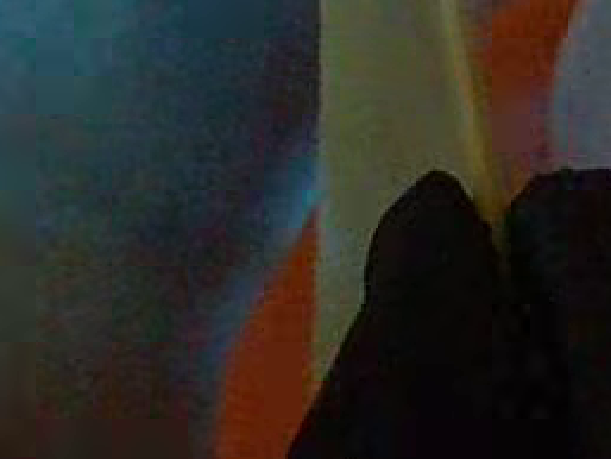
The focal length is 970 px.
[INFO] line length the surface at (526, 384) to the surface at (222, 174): 0.29 meters
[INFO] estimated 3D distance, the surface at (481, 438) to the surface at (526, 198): 0.03 meters
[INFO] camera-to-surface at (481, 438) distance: 0.07 meters
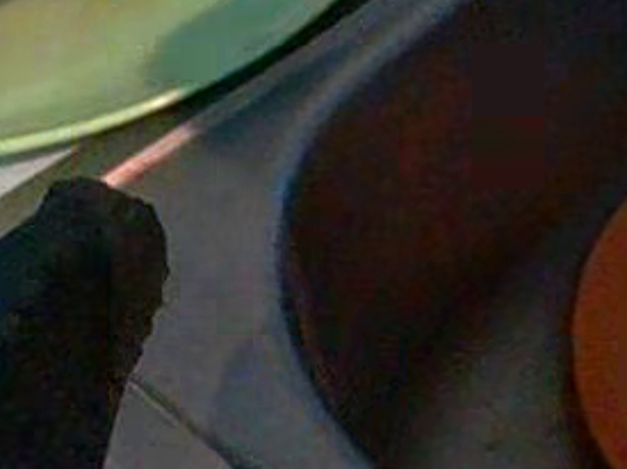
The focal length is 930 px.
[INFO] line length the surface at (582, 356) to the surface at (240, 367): 0.21 meters
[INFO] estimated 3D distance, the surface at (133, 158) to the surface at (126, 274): 0.16 meters
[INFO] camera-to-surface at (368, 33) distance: 0.28 meters
